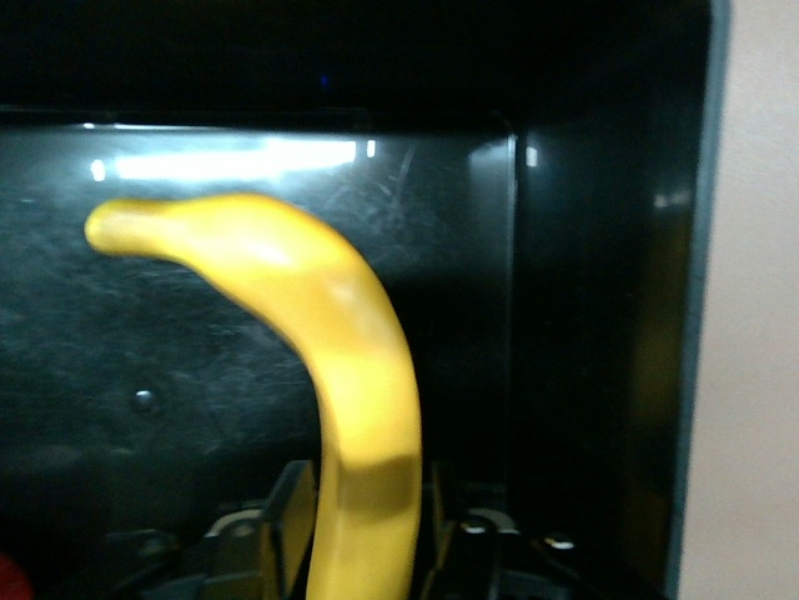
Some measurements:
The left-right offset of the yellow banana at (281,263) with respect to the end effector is 24 mm to the left.
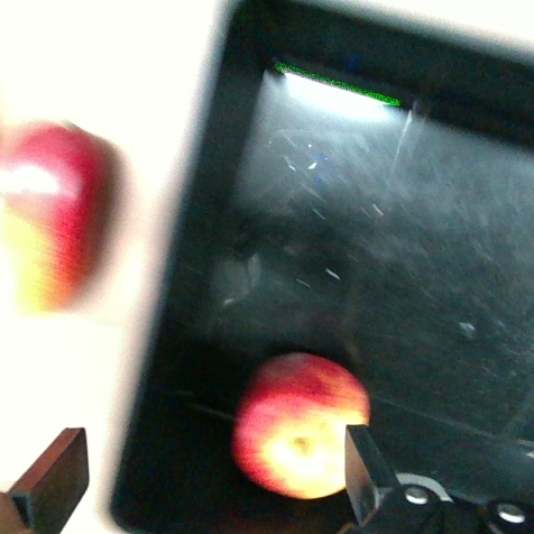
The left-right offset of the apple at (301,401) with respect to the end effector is 38 mm to the right.
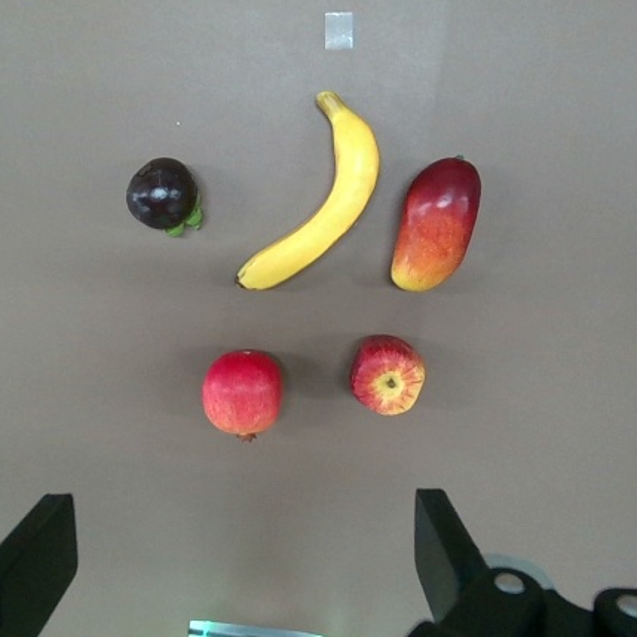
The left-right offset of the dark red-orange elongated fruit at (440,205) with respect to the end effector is 139 mm to the right.
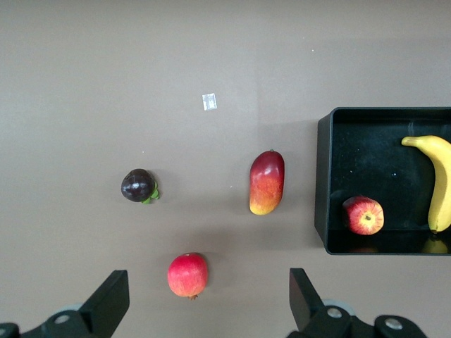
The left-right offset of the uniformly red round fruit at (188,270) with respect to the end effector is 63 mm to the left.
